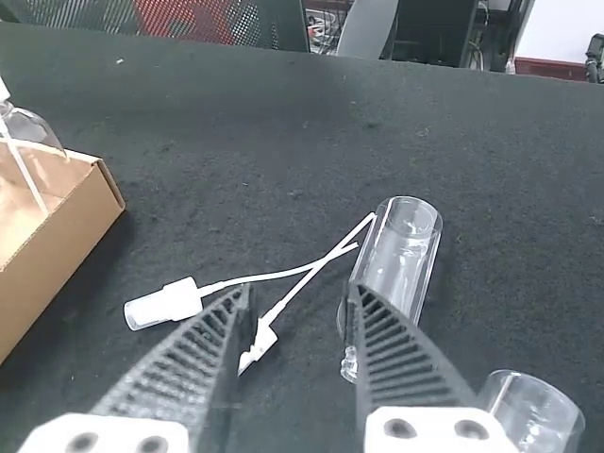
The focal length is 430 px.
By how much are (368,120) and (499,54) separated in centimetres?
166.4

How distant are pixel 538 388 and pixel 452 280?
0.319ft

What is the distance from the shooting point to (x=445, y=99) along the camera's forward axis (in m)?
0.38

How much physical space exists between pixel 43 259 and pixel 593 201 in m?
0.38

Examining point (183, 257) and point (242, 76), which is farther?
point (242, 76)

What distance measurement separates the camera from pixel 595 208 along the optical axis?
302 mm

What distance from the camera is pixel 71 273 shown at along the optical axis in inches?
11.95

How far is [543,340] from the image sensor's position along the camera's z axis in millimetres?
249

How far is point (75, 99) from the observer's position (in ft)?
1.43

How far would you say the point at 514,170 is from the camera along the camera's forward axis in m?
0.33

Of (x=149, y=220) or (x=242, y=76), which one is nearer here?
(x=149, y=220)

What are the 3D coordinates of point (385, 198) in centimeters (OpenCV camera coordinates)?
(6.7, -1.8, 32.2)

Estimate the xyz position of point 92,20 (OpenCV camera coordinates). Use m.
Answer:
(-0.305, -0.303, 0.643)

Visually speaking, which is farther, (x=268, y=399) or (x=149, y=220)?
(x=149, y=220)

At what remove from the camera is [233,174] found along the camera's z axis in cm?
35.2

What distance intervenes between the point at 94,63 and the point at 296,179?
11.53 inches

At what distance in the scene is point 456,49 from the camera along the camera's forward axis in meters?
1.24

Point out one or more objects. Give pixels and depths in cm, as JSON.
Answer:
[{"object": "table", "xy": [237, 141], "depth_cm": 37.6}]
